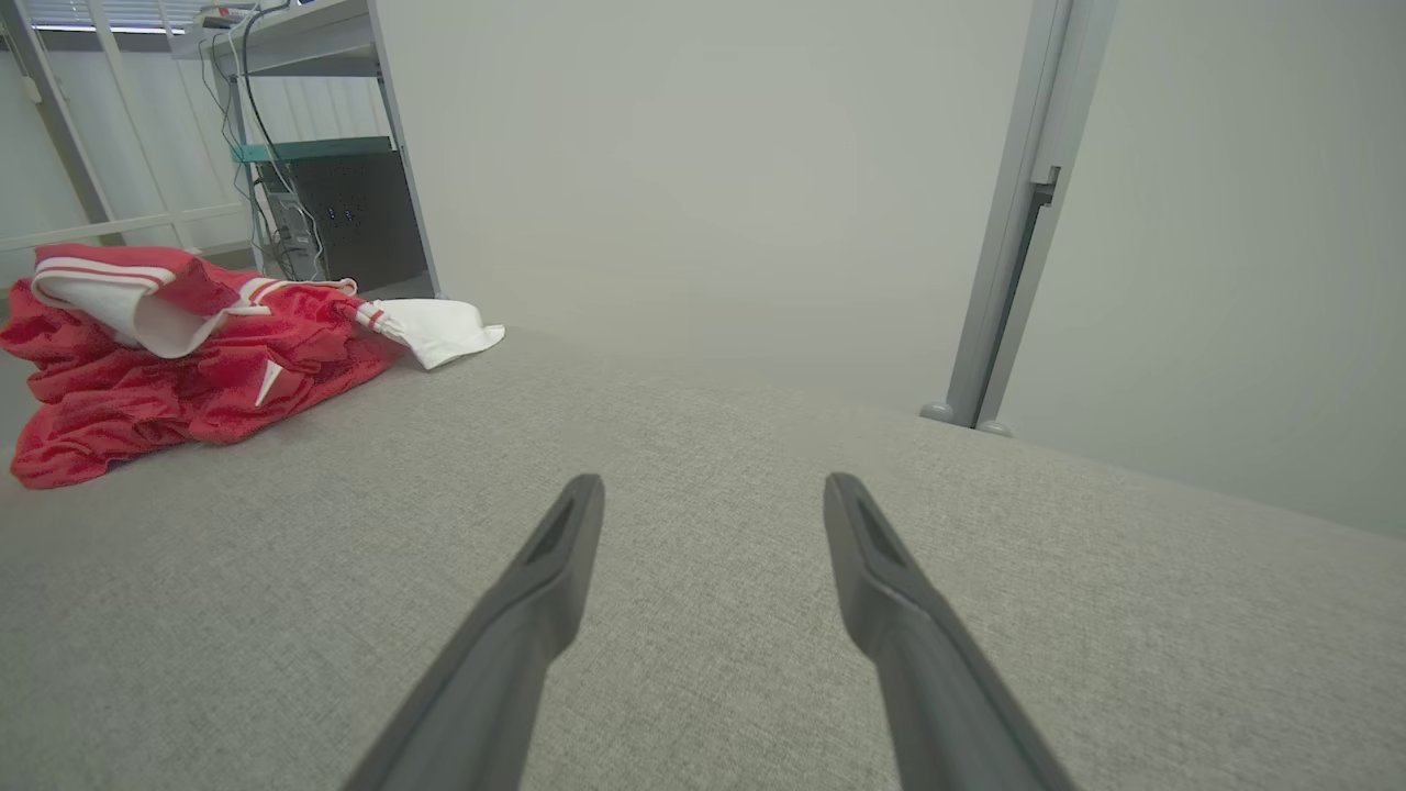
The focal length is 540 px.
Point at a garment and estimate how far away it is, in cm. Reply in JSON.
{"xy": [182, 349], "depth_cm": 29.4}
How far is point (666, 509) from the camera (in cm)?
24.7
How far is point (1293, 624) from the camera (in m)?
0.192
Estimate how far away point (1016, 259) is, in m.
0.539
